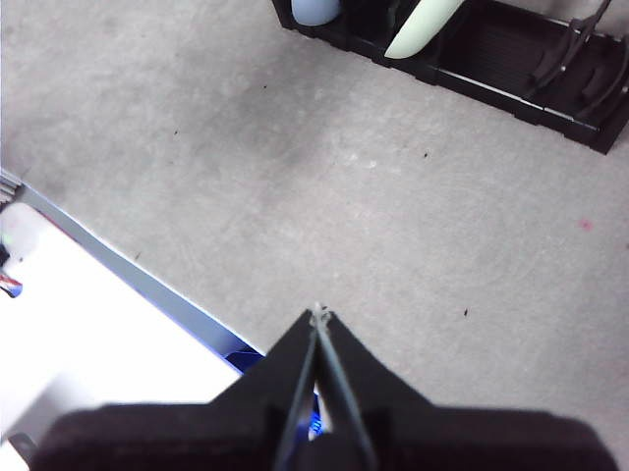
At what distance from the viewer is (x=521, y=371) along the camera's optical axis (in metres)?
0.367

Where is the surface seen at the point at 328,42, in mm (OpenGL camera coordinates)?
(8, 231, -535)

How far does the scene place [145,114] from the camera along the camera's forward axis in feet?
1.837

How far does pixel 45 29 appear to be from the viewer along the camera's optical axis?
2.182ft

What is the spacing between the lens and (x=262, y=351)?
1.385ft

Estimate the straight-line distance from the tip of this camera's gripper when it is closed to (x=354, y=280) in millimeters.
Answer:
295

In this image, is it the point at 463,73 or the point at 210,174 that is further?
the point at 210,174

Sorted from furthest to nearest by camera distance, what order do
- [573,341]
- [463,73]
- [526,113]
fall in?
[463,73] → [526,113] → [573,341]

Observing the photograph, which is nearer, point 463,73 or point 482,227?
point 482,227

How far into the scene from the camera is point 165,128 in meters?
0.545

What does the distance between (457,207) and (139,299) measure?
34.2cm

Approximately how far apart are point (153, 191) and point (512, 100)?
1.306ft

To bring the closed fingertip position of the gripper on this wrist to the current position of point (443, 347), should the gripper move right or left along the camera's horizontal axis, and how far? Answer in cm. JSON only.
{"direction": "right", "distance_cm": 10.6}

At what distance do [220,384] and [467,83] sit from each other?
15.30 inches

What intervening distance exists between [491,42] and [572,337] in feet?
1.021

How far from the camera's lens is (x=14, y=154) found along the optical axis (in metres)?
0.587

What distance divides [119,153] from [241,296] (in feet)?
0.835

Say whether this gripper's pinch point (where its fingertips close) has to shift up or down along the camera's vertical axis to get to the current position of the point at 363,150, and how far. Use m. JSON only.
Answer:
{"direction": "up", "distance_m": 0.116}

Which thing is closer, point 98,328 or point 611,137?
point 611,137

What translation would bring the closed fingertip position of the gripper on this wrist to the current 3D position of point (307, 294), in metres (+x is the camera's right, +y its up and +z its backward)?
(-0.015, -0.034, -0.298)

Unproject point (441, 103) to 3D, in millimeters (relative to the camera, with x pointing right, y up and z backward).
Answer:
(127, 139, -472)

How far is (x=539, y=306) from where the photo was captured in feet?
1.250

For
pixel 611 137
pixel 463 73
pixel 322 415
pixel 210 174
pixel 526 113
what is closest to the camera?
pixel 322 415

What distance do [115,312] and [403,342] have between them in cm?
30.3

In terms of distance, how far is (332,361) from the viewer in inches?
3.86

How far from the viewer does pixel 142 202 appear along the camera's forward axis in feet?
1.682

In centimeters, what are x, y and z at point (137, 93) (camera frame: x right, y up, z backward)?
(-23.9, 18.2, -57.6)
